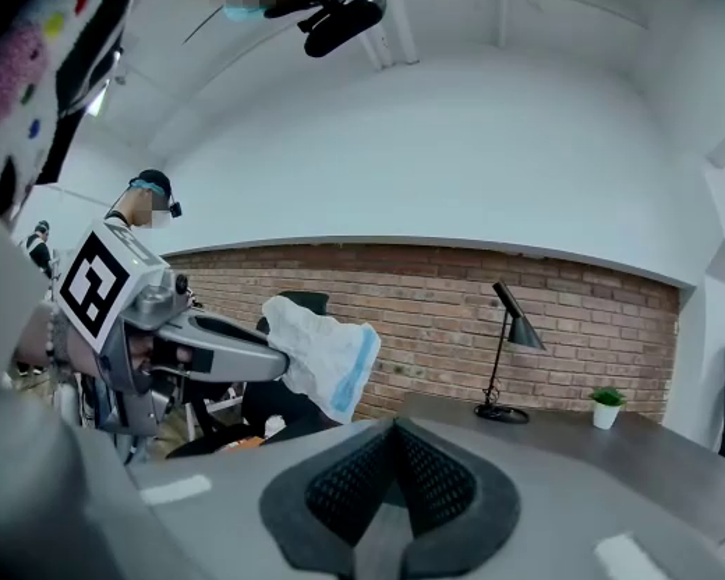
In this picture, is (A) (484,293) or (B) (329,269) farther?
(B) (329,269)

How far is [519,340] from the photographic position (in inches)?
24.17

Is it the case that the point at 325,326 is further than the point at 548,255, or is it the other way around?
the point at 548,255

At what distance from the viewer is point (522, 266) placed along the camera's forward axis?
2.591ft

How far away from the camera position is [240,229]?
1330 millimetres

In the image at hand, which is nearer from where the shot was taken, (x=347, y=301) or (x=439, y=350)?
(x=439, y=350)

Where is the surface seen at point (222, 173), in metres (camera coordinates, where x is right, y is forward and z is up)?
(-1.232, 1.603, 1.024)

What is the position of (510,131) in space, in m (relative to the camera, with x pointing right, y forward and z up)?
(0.698, 0.771, 0.818)

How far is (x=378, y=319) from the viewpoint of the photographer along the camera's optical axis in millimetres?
1009

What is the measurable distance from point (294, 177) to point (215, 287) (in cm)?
107.7

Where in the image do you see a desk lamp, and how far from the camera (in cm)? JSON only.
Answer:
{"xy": [520, 331], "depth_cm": 62.0}

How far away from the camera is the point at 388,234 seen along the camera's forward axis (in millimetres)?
914

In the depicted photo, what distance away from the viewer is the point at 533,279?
0.762m

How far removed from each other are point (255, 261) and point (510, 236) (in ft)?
4.896

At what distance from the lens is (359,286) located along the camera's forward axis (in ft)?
3.532

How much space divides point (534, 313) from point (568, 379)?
358mm

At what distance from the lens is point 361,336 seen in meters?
0.200

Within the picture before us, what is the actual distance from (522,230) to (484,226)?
0.519 ft
